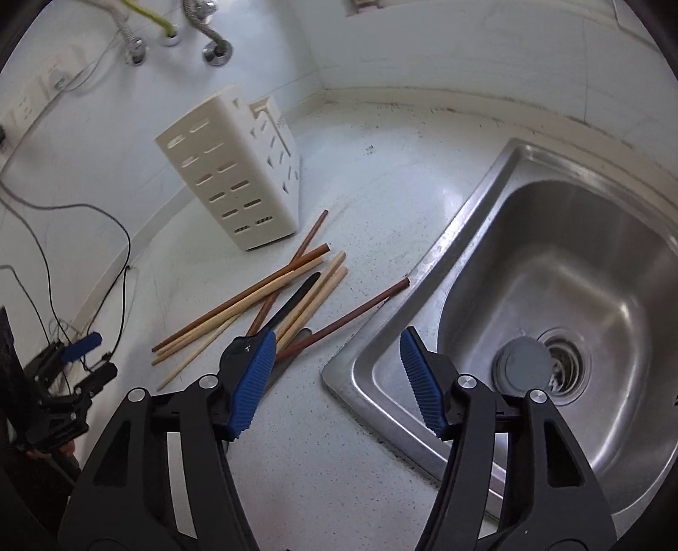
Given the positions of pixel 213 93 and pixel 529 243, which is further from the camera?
pixel 213 93

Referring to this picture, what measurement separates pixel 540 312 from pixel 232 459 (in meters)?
0.398

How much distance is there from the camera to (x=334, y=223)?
0.273 meters

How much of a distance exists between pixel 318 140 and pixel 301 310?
13.38 inches

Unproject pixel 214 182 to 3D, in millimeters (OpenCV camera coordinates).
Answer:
(-115, -79, 215)

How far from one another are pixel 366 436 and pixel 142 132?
22.41 inches

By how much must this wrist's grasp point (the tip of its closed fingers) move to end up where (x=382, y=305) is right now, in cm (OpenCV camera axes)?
(3.3, -0.8, 6.3)

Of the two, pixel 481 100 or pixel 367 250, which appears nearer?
pixel 367 250

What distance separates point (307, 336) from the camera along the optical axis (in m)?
0.198

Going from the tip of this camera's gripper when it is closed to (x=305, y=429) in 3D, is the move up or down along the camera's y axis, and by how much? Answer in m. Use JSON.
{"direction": "down", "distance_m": 0.076}

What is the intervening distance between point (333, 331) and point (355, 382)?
1.69 inches

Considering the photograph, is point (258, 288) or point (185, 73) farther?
point (185, 73)

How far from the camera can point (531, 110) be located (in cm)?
25.9

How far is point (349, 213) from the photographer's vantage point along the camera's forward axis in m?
0.274

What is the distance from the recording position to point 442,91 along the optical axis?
35.8 centimetres

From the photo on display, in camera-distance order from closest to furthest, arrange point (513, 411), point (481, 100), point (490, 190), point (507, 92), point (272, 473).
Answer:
point (513, 411) < point (272, 473) < point (490, 190) < point (507, 92) < point (481, 100)

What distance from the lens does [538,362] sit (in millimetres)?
231

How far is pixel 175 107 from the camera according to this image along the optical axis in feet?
1.185

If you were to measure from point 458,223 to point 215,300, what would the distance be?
258mm

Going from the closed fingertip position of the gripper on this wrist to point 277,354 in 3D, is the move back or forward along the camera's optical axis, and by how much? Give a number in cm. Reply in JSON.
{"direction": "forward", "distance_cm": 6.3}

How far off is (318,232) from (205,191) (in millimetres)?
124

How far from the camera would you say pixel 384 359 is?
17.6 cm

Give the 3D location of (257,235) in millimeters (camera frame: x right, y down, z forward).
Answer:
(-86, -35, 270)

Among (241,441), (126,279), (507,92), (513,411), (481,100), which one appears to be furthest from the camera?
(126,279)

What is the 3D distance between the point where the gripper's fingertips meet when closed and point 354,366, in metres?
0.052

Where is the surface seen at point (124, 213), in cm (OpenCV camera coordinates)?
(-42.7, -10.9, 38.5)

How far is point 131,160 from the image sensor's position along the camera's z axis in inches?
13.81
